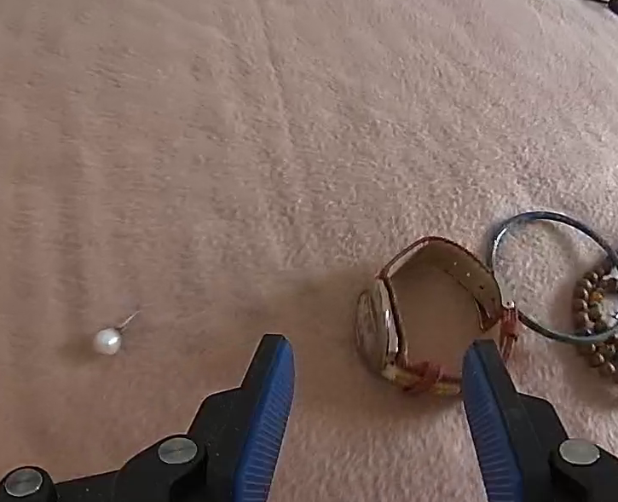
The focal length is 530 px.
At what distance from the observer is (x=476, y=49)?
0.948 ft

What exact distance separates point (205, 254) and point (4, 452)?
103 mm

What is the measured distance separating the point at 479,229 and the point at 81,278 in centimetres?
16.2

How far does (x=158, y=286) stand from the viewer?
18.2 centimetres

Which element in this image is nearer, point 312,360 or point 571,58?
point 312,360

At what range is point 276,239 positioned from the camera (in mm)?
200

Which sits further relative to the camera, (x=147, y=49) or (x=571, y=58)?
(x=571, y=58)

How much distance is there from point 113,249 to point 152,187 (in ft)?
0.100

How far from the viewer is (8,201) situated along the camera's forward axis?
188mm

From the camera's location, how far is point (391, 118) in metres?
0.243

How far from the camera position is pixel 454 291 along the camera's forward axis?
0.643 ft

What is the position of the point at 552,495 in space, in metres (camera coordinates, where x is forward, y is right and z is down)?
(0.066, 0.035, 0.037)

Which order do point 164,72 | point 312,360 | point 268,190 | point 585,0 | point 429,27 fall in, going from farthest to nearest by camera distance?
point 585,0 > point 429,27 > point 164,72 > point 268,190 > point 312,360

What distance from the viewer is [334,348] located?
18.2 cm

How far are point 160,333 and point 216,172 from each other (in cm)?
7.2

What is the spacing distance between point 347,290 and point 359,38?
0.502ft

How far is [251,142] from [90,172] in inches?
2.74

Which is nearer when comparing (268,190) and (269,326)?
(269,326)

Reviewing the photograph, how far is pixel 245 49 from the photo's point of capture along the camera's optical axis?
0.830ft

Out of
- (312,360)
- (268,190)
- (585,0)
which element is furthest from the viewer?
(585,0)

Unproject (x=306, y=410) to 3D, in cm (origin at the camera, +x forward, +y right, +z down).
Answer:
(16.9, -0.2, 5.3)

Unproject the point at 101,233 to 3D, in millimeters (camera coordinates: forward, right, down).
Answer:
(189, -79, -6)

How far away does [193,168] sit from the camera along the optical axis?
0.689 feet
